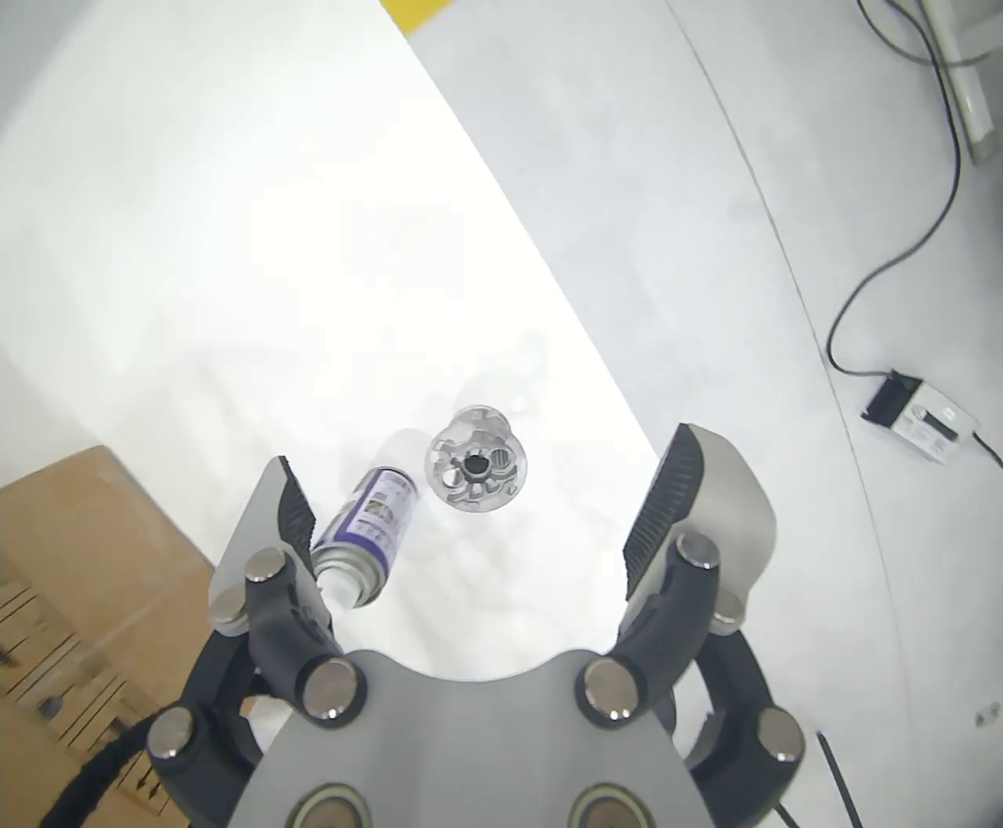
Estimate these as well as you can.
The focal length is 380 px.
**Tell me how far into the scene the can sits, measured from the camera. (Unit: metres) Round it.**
0.20

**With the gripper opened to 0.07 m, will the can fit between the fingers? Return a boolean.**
true

